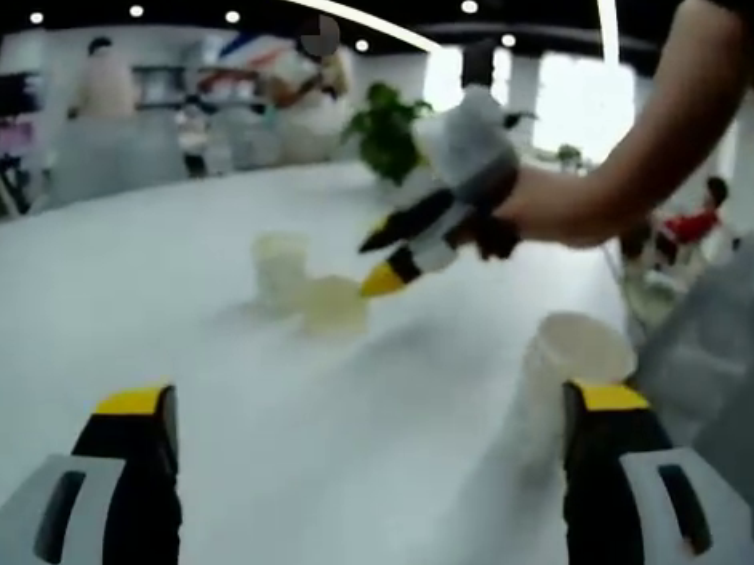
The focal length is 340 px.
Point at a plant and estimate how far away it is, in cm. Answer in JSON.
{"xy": [388, 132], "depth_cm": 79.6}
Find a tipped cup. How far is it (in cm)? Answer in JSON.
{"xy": [335, 304], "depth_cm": 33.0}
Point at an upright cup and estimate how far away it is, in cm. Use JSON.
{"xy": [280, 269], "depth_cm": 34.9}
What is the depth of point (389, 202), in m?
0.90
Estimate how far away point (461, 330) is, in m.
0.37
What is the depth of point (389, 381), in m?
0.29
